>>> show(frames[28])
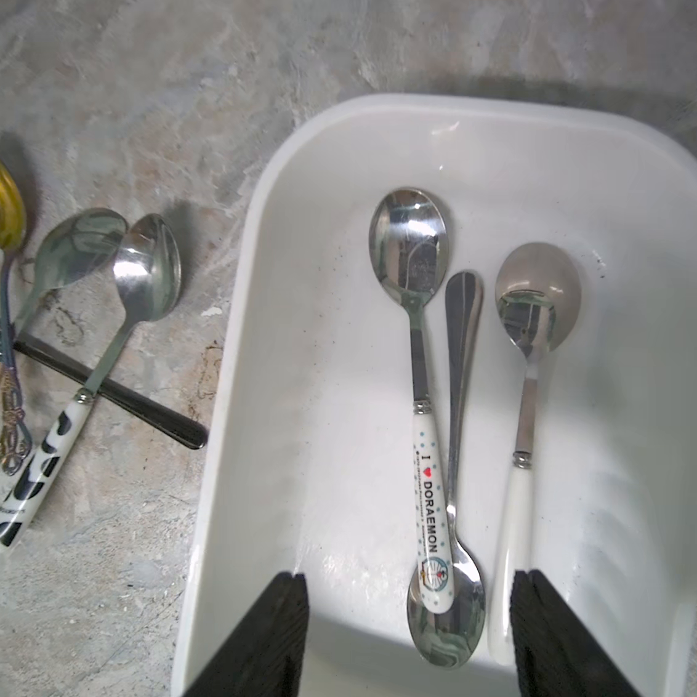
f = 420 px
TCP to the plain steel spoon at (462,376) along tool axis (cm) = 11
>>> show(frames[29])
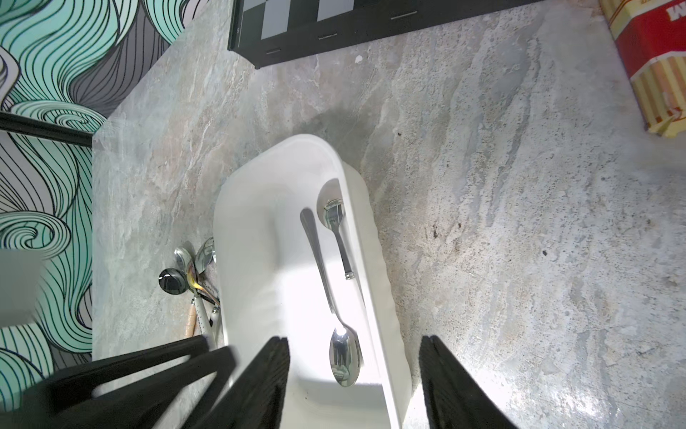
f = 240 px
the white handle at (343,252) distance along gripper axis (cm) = 13
